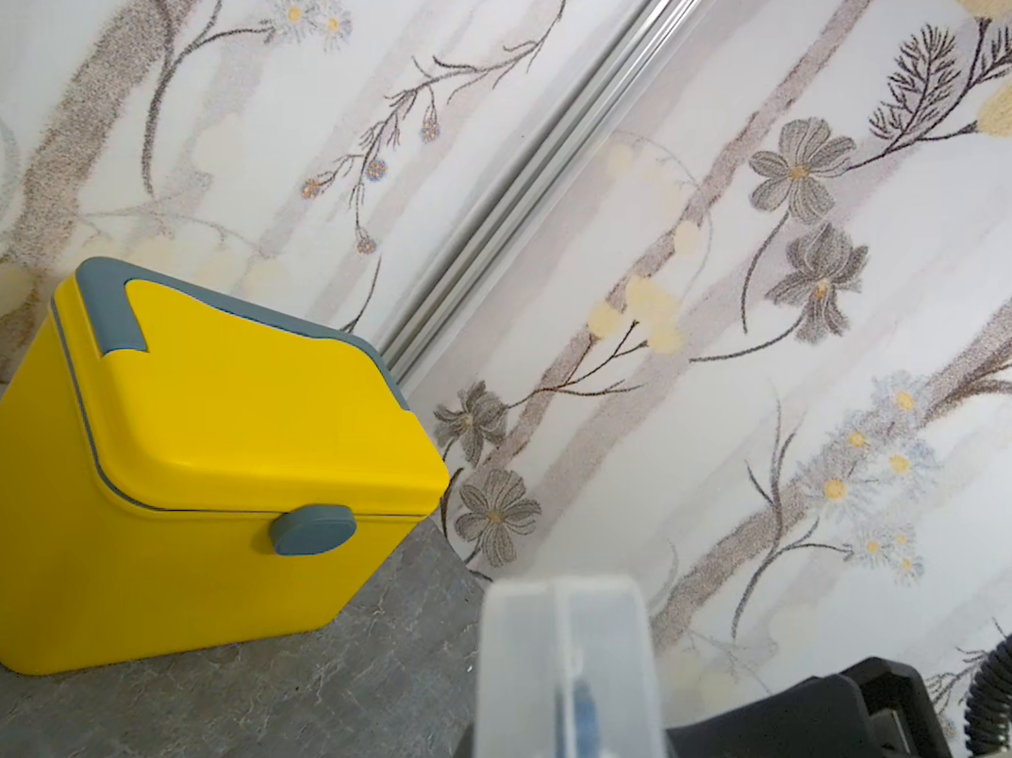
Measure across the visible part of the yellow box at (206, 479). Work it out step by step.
True size ≈ 20.3 cm
Edges: (173, 279), (233, 641)
Size in pixels = √((233 - 173)² + (641 - 279)²) = 367 px
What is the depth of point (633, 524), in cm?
66.1
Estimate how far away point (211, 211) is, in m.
0.482
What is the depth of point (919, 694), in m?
0.157
